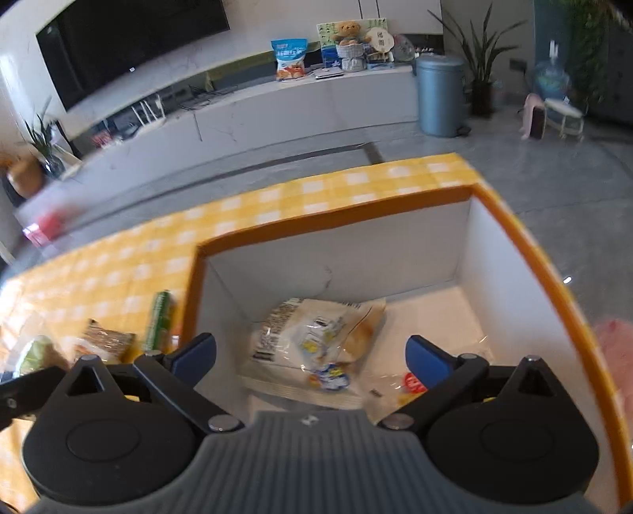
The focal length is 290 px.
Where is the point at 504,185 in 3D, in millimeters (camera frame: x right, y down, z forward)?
(711, -302, 916)

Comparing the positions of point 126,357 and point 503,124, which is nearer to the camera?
point 126,357

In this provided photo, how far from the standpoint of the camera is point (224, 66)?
4.248ft

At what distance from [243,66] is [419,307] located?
1603mm

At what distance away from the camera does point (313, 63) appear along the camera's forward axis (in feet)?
4.323

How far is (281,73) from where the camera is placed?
130.5cm

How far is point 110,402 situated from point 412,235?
201mm

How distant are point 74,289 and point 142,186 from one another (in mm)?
1390

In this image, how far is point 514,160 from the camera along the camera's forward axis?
100.3cm

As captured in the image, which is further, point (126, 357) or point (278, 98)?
point (278, 98)

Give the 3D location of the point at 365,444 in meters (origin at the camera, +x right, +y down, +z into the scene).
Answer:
(0.010, 0.034, 0.049)

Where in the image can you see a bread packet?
(317,340)

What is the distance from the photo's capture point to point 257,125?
1.343 m

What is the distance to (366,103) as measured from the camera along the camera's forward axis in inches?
50.22

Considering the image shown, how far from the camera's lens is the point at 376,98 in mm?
1256

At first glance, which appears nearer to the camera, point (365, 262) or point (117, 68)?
point (365, 262)

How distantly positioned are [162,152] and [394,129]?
1.215 metres

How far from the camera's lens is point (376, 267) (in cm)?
22.4
